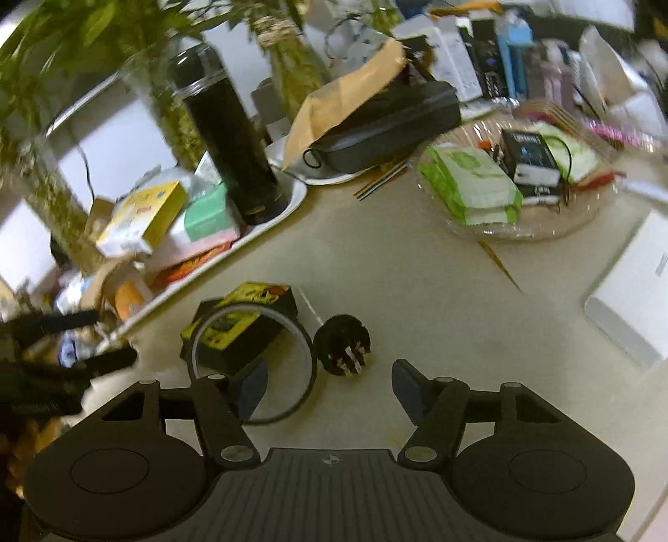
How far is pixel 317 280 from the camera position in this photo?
28.9cm

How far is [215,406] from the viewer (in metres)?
0.071

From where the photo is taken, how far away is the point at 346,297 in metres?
0.263

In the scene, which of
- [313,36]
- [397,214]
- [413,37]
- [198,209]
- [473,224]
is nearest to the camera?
[473,224]

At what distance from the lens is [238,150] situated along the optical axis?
0.323 metres

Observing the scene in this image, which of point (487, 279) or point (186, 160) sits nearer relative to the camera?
point (487, 279)

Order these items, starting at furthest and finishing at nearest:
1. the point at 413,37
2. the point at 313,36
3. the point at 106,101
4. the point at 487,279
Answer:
the point at 313,36 → the point at 106,101 → the point at 413,37 → the point at 487,279

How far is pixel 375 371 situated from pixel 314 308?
0.083 metres

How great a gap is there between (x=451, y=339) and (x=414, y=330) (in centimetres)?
2.9

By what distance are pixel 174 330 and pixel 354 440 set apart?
0.231 metres

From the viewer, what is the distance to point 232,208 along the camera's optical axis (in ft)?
1.175

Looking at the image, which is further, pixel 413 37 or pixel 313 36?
pixel 313 36

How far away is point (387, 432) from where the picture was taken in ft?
0.577

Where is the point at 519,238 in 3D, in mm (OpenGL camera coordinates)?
(161, 44, -229)

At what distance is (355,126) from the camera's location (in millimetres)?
325

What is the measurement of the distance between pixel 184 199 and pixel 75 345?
0.758 ft

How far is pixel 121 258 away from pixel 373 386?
0.301 meters

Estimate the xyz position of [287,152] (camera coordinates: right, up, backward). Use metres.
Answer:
(-0.054, 0.171, -0.360)

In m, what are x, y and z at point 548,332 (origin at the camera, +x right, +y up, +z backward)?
(0.150, -0.030, -0.176)

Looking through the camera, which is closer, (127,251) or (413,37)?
(127,251)

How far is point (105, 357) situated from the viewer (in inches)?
6.68

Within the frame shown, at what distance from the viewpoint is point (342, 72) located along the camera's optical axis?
511 millimetres

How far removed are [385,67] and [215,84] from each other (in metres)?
0.183
